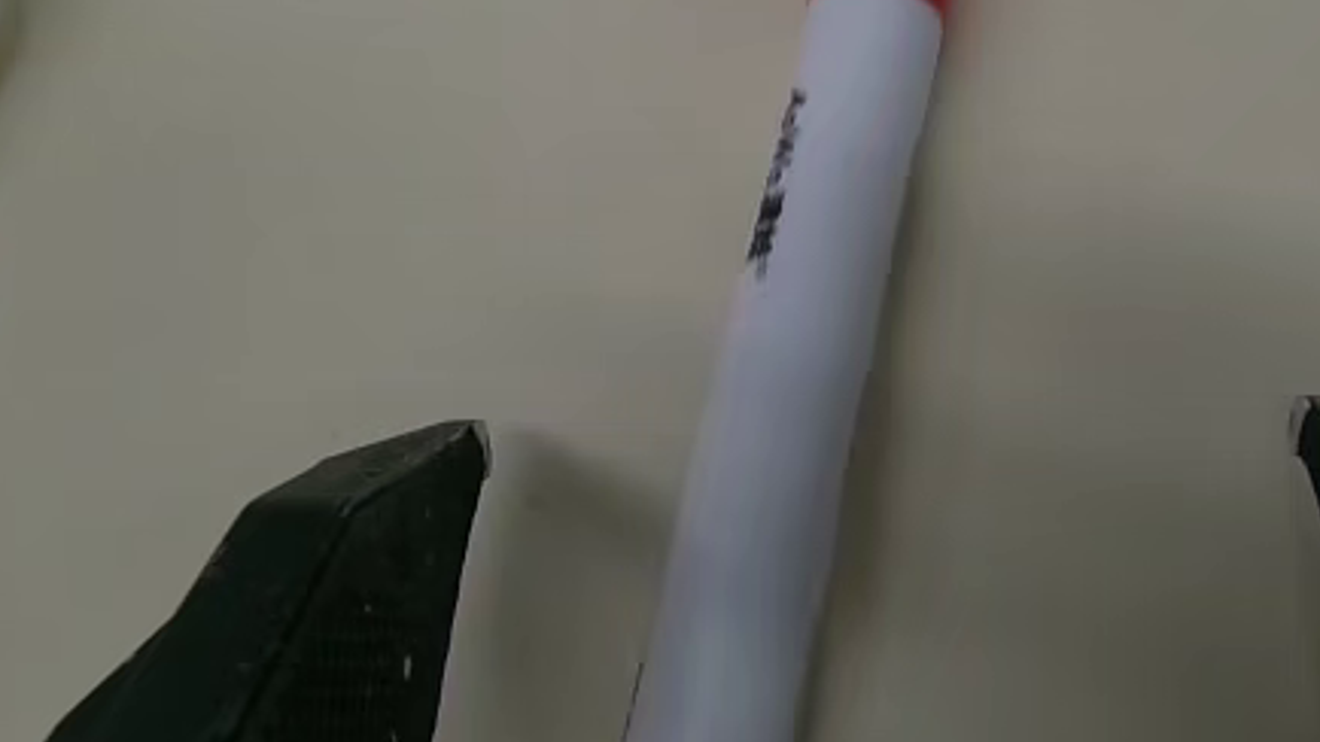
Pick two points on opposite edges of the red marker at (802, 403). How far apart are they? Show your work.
True size ~ 1.4 cm
Edges: (711, 383), (857, 416)
Apparent size = sqrt((857 - 711)**2 + (416 - 383)**2) = 150 px
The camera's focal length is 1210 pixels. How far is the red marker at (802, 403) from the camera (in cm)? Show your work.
Depth = focal length * true size / apparent size = 1210 * 1.4 / 150 = 11.3 cm
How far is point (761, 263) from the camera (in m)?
0.111
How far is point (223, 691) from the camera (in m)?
0.060
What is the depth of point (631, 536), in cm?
11.6
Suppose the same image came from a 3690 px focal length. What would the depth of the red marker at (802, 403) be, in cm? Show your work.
Depth = focal length * true size / apparent size = 3690 * 1.4 / 150 = 34.4 cm
